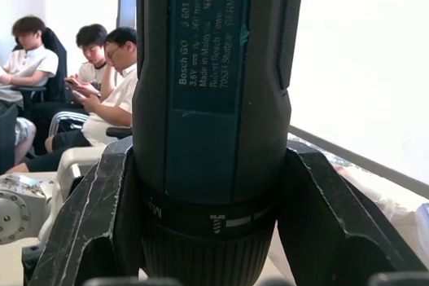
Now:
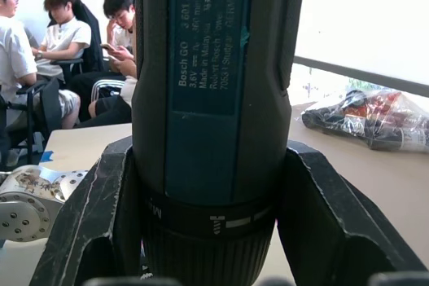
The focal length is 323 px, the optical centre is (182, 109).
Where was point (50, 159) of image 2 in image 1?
hidden
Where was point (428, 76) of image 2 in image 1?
[367, 147]
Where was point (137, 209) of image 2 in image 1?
on the gripper
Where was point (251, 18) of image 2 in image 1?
on the gripper
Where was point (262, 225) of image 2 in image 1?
on the gripper
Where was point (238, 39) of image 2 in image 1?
on the gripper
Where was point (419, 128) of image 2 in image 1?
hidden
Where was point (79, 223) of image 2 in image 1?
on the gripper
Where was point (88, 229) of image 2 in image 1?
on the gripper
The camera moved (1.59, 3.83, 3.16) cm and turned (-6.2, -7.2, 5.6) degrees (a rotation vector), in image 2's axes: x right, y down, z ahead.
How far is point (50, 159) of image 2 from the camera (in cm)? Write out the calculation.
Match in image 1: hidden, so can't triangulate
Estimated depth ≈ 55.7 cm
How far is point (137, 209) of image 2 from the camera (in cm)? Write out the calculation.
Match in image 1: it moves with the camera, so can't triangulate
Estimated depth ≈ 7.7 cm
